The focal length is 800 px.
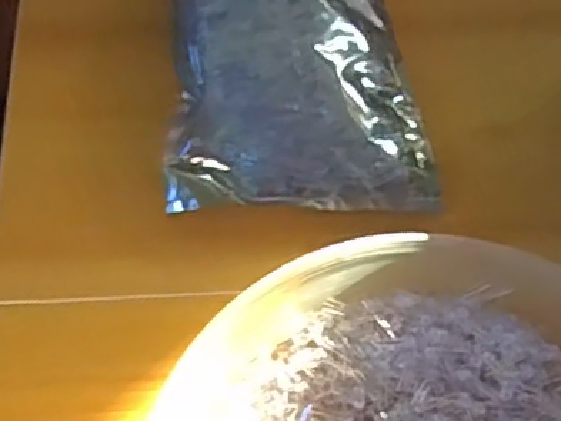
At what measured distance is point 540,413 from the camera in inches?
13.24

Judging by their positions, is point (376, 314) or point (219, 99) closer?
point (376, 314)

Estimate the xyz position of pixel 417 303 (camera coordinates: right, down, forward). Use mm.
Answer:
(60, 41, 349)

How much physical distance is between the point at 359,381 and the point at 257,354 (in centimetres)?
4.5

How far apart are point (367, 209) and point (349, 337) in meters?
0.07

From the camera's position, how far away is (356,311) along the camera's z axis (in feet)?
1.15

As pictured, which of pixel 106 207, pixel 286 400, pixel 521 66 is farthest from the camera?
pixel 521 66

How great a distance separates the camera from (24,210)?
0.38 m

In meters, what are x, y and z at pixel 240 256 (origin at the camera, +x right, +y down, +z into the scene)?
(-0.019, 0.022, 0.383)

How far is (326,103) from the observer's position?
1.317 ft

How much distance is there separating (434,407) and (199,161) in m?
0.16

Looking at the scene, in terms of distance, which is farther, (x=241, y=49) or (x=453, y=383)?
(x=241, y=49)

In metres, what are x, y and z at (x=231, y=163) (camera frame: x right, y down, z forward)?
(-0.024, -0.023, 0.388)

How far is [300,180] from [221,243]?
0.160 ft

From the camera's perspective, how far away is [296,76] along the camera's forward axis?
0.40 metres

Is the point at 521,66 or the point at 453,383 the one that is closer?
the point at 453,383

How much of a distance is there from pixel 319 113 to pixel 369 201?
51 mm

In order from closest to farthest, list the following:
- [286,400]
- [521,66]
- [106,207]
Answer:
[286,400]
[106,207]
[521,66]

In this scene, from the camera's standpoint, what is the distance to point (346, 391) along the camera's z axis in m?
0.33

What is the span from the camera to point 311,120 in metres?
0.40

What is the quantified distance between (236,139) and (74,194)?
8.3 centimetres

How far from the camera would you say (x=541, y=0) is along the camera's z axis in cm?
45.0

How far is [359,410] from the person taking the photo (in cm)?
33.1
